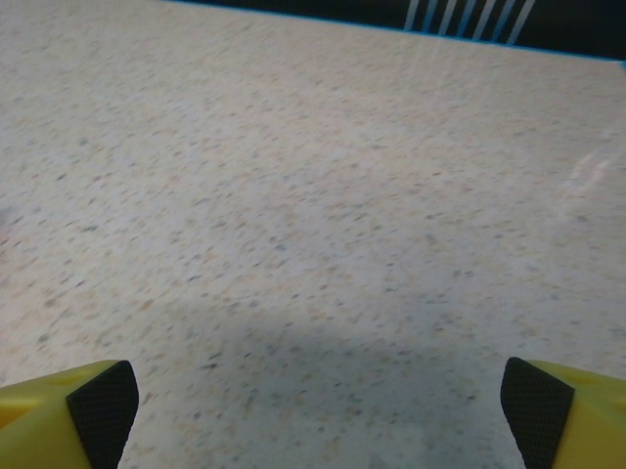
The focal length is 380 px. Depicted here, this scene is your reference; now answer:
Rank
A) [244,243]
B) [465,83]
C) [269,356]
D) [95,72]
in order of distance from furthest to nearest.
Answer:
1. [465,83]
2. [95,72]
3. [244,243]
4. [269,356]

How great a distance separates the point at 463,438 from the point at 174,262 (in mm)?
153

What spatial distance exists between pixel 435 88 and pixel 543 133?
0.297 feet

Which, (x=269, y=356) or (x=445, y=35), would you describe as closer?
(x=269, y=356)

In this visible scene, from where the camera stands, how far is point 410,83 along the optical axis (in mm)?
318

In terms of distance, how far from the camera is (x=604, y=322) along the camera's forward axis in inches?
7.60

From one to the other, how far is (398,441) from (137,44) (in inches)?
13.73

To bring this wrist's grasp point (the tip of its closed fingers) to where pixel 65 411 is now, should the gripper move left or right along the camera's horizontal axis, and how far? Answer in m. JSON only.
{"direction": "left", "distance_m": 0.047}

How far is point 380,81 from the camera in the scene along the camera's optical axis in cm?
31.6

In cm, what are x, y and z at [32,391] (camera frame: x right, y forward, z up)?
(-5.4, 7.3, -3.0)

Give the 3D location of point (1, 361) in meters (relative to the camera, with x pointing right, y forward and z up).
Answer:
(-0.129, 0.157, -0.051)

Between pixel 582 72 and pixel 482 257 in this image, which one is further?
pixel 582 72

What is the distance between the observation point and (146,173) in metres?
0.23

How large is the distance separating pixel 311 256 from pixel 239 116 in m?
0.13

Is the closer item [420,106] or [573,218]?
[573,218]

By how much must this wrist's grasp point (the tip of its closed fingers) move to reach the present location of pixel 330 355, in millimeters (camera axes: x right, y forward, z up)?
(6, 78, -17)

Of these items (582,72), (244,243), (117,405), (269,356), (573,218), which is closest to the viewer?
(117,405)

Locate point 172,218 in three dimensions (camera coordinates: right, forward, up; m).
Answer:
(-0.078, 0.210, 0.011)

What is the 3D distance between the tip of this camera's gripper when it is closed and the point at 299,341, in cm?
8.2

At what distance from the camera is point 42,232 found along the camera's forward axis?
0.20 meters

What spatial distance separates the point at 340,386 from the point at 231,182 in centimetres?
13.3

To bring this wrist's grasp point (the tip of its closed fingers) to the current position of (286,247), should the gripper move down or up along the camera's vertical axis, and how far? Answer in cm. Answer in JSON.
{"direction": "up", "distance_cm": 3.0}

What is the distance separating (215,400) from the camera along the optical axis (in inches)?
6.10

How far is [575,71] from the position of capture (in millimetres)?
358

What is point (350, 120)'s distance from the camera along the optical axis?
0.28 meters

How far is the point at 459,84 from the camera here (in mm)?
323

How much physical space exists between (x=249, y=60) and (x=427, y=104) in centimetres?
15.1
